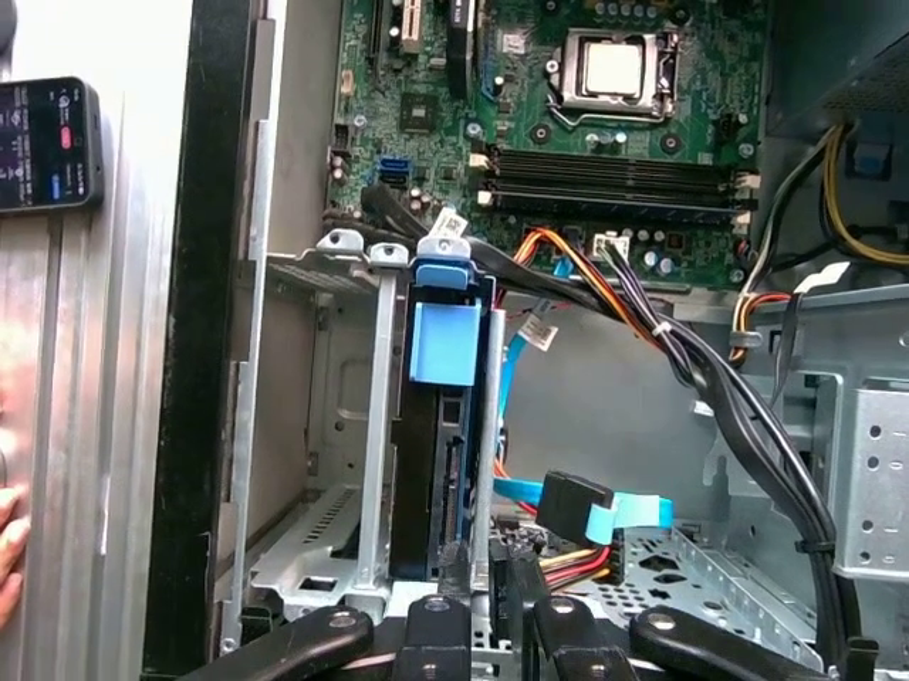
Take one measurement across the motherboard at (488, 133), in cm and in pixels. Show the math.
Physical size ≈ 24.1 cm
Edges: (334, 126), (757, 146)
Apparent size = √((757 − 334)² + (146 − 126)²) = 423 px
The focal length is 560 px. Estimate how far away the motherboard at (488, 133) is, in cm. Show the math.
Distance = focal length × physical size ÷ apparent size = 560 × 24.1 ÷ 423 = 31.9 cm
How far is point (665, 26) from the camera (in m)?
0.319
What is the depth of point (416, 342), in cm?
18.2
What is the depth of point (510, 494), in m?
0.228
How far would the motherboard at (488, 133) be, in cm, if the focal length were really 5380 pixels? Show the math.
Distance = focal length × physical size ÷ apparent size = 5380 × 24.1 ÷ 423 = 306.5 cm
